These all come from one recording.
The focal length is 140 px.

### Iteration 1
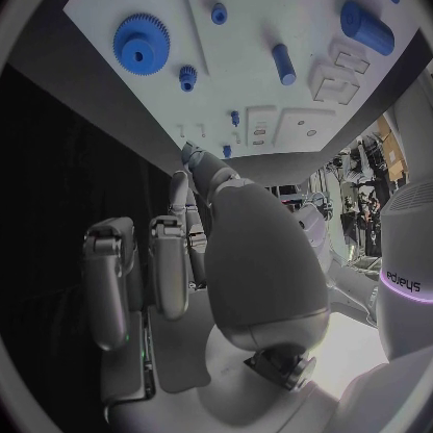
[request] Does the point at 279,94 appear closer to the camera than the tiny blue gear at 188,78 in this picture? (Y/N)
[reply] N.
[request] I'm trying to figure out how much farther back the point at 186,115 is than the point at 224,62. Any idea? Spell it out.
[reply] Ninety-one millimetres.
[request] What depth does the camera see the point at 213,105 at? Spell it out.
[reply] One hundred ninety millimetres.
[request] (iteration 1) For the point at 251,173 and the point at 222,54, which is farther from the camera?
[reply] The point at 251,173.

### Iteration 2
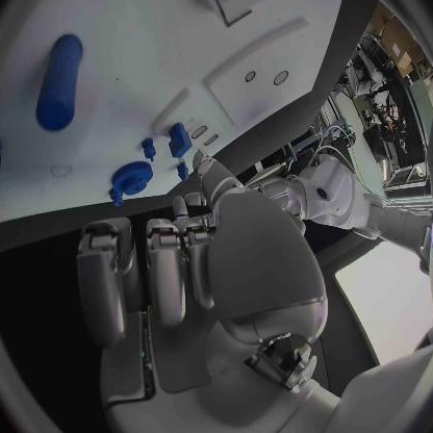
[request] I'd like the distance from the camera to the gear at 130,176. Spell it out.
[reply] One hundred sixty-five millimetres.
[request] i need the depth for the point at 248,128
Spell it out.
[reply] Two hundred thirty-four millimetres.
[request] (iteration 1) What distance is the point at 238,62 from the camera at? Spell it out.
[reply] One hundred thirteen millimetres.
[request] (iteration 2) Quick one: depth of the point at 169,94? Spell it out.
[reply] One hundred one millimetres.
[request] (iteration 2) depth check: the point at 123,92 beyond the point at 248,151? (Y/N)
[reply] N.
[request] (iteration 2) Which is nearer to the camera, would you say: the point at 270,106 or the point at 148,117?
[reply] The point at 148,117.
